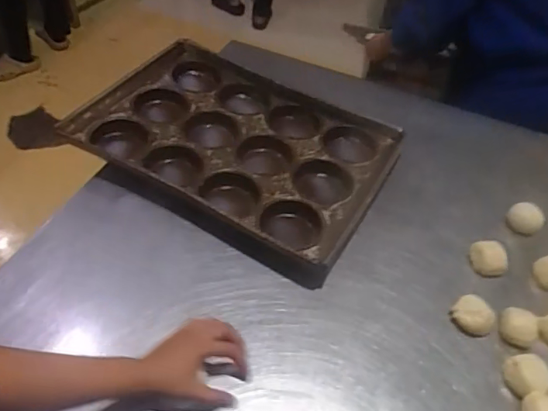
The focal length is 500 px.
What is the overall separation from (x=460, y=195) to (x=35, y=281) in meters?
0.752

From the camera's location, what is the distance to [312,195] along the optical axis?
0.917 metres

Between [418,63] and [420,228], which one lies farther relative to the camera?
[418,63]

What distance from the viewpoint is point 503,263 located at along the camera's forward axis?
2.680 feet

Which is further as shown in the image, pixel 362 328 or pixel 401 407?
pixel 362 328

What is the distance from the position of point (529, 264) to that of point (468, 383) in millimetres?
267

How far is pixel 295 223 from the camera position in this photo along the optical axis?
862 mm

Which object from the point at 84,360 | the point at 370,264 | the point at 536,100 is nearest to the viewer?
the point at 84,360

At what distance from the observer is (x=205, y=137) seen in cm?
103.3

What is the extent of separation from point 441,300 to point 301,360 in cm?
24.2

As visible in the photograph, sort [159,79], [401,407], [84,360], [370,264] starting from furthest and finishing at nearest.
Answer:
1. [159,79]
2. [370,264]
3. [401,407]
4. [84,360]

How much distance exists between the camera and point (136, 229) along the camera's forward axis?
0.840m

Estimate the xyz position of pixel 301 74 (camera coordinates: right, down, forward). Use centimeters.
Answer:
(6.8, -32.8, 125.9)

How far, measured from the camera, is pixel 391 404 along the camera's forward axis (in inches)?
25.77

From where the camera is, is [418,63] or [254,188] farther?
[418,63]

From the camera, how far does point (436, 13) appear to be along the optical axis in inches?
50.02

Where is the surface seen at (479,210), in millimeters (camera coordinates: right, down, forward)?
(370, 9, 908)

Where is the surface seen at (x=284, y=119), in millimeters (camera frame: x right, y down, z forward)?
(21, -184, 1077)

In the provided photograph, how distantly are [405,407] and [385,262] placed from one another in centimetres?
24.0

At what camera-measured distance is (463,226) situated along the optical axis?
2.885 feet

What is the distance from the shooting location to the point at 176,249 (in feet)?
2.672

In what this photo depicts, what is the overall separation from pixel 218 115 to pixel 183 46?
24.1 centimetres

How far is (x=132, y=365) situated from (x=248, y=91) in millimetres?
663
